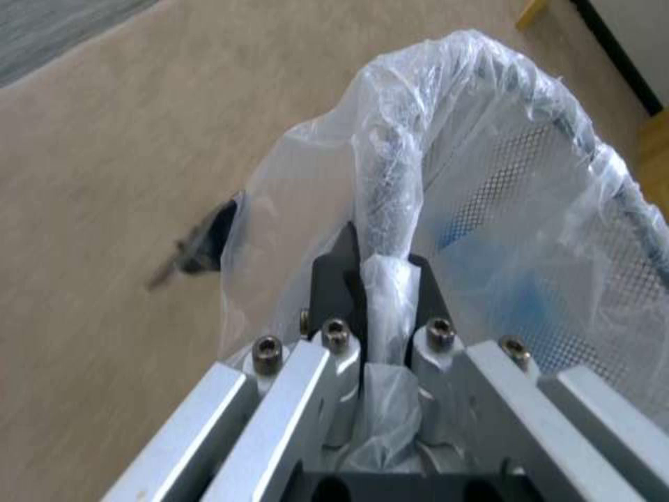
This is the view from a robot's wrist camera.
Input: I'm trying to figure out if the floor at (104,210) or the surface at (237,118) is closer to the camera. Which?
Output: the floor at (104,210)
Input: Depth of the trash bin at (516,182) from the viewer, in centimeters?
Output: 19.0 centimeters
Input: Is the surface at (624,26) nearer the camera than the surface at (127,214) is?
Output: no
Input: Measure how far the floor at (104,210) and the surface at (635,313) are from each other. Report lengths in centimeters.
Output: 49.4 centimeters
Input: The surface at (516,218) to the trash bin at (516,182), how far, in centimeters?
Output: 1.9 centimeters
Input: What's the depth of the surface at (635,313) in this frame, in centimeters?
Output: 18.2 centimeters
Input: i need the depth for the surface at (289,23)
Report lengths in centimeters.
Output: 62.8 centimeters
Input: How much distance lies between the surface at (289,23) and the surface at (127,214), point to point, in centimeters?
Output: 40.0 centimeters
